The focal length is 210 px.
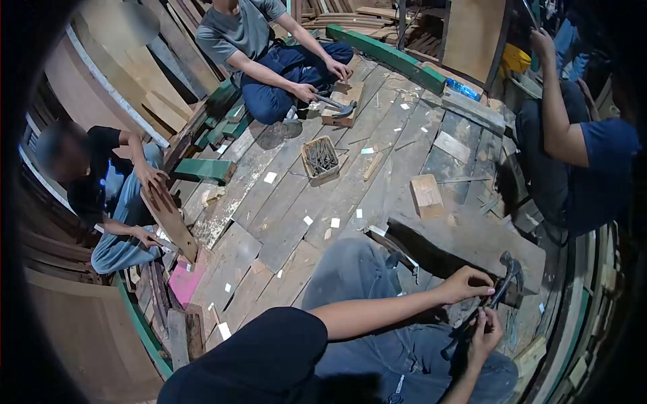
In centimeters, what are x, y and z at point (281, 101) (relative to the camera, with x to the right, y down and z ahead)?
(-21.7, -42.5, 81.5)

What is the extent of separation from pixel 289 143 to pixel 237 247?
0.51 meters

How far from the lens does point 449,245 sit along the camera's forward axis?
0.46 meters

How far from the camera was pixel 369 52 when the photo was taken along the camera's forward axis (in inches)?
43.83

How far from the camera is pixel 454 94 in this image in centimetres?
79.8

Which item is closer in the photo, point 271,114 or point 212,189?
point 271,114

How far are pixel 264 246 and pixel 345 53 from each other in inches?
41.14

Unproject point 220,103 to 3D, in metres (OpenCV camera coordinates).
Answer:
(-0.671, -0.582, 1.033)

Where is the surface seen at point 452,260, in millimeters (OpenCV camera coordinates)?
(334, 170, 478)

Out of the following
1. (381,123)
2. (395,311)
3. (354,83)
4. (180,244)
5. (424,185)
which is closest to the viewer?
(395,311)

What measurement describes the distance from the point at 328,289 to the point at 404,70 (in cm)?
117.9

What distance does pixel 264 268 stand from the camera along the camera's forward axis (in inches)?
26.41

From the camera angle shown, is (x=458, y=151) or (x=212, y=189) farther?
(x=212, y=189)

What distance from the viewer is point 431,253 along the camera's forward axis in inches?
20.71

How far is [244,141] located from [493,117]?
1295mm

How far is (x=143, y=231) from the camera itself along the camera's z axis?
0.62 metres

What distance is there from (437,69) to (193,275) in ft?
5.70

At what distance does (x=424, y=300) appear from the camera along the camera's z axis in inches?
12.30

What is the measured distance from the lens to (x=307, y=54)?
0.93 m

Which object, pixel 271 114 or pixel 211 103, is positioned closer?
pixel 271 114

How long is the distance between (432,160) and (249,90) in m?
0.86

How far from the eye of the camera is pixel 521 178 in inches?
24.68

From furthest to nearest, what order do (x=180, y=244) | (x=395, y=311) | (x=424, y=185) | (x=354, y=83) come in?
(x=354, y=83), (x=180, y=244), (x=424, y=185), (x=395, y=311)
